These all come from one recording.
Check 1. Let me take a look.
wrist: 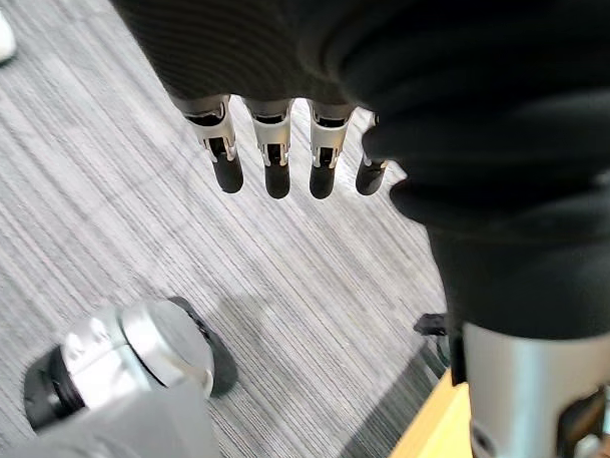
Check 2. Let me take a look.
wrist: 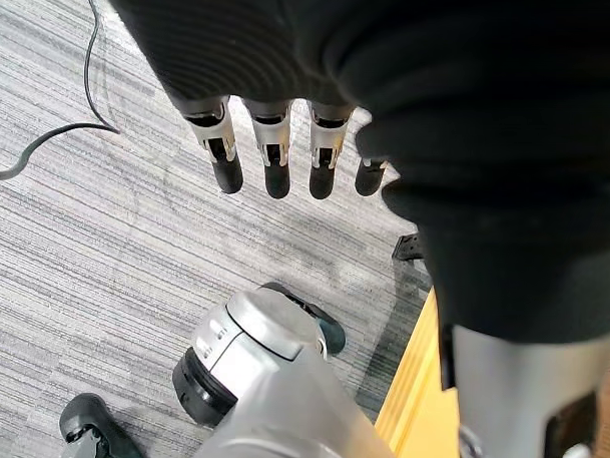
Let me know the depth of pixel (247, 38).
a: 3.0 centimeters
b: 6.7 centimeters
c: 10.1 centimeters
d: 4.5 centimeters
b: 6.7 centimeters
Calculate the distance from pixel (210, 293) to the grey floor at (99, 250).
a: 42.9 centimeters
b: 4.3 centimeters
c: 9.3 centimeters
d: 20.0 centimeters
d: 20.0 centimeters
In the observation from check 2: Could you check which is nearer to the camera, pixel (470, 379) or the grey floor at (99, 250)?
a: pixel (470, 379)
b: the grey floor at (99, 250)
a: pixel (470, 379)
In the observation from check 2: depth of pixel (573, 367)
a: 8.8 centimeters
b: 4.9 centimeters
b: 4.9 centimeters
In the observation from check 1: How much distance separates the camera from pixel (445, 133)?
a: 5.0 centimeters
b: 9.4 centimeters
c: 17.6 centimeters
a: 5.0 centimeters
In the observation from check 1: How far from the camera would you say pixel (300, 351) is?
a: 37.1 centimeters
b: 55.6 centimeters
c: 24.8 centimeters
b: 55.6 centimeters
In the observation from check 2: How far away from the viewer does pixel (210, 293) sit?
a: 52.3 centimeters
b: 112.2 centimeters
a: 52.3 centimeters
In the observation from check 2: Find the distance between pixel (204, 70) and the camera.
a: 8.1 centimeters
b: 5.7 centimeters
a: 8.1 centimeters
